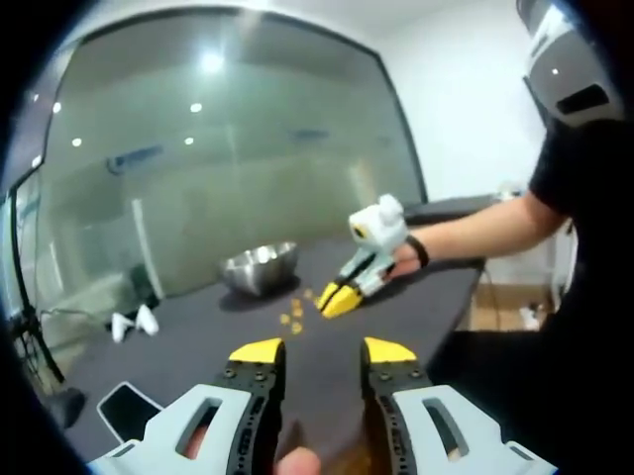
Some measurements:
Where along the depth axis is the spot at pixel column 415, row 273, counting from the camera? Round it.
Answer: Approx. 38 cm.
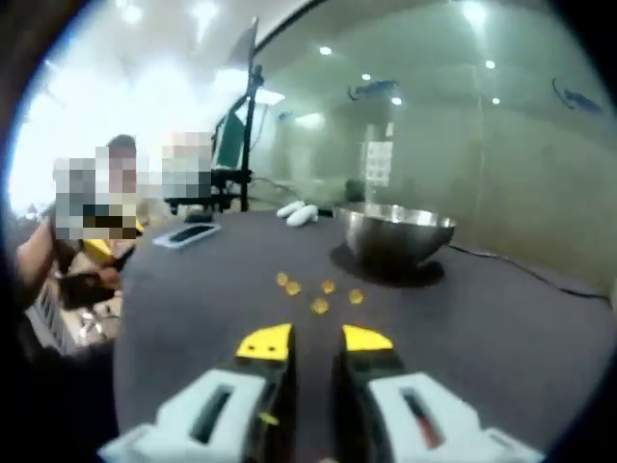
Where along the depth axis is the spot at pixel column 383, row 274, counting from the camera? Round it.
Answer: Approx. 29 cm.
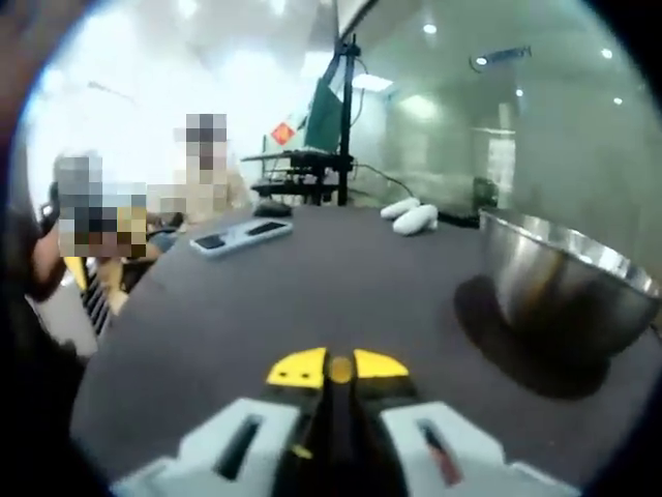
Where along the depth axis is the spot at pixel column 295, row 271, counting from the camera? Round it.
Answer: Approx. 23 cm.
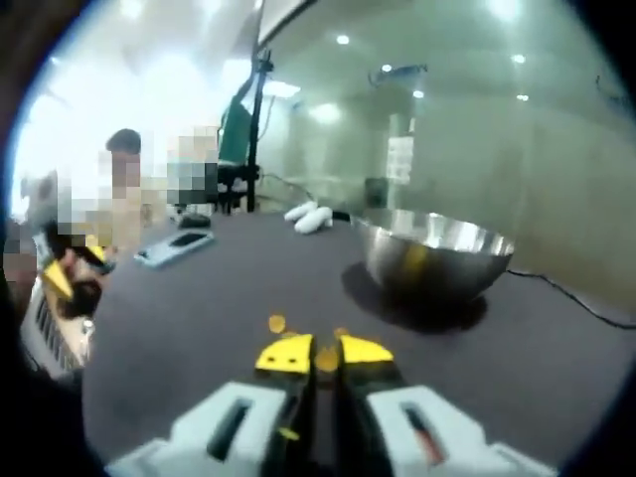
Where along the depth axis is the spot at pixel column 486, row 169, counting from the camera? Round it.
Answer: Approx. 39 cm.
